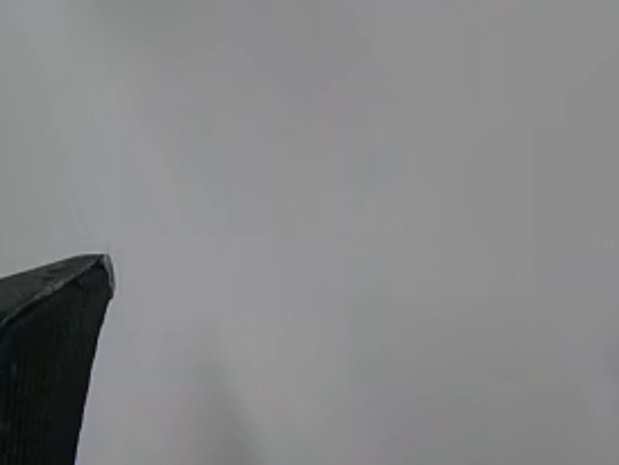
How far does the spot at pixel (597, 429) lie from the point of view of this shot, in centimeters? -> around 17cm
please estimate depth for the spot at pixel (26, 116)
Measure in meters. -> around 0.19m
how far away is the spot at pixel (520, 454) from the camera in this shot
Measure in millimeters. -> around 168mm
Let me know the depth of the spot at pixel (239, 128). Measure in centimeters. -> around 19cm
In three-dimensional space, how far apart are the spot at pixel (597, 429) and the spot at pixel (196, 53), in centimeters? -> around 11cm
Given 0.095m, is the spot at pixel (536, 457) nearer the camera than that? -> nope
